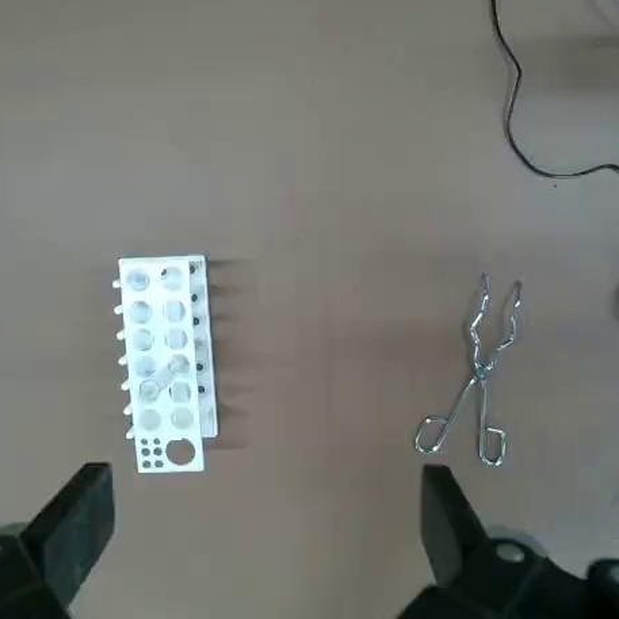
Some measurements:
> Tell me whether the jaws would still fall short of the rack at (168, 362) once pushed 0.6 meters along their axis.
No
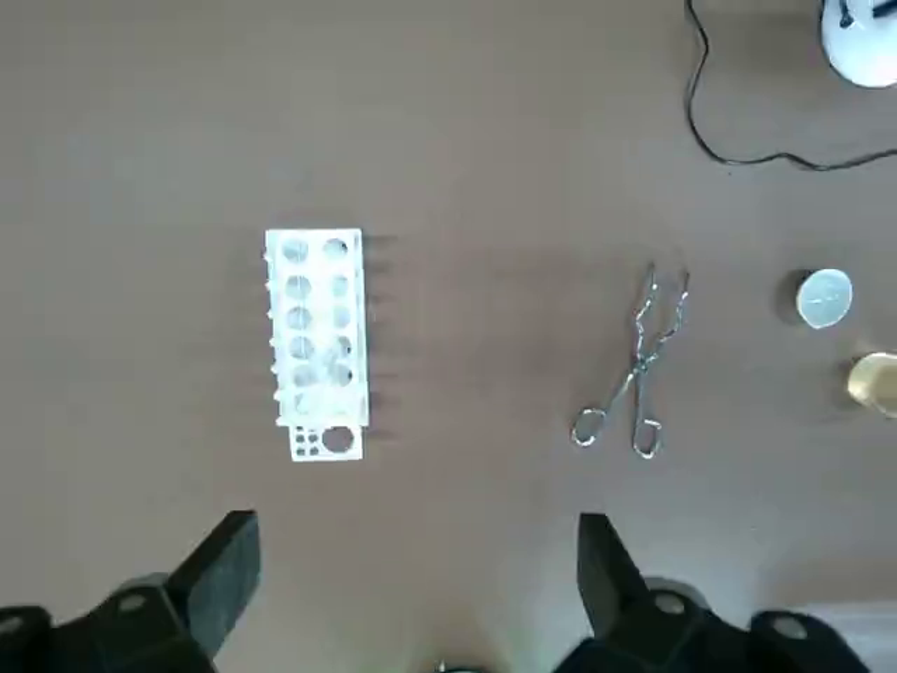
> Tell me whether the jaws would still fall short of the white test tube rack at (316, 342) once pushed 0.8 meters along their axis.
No
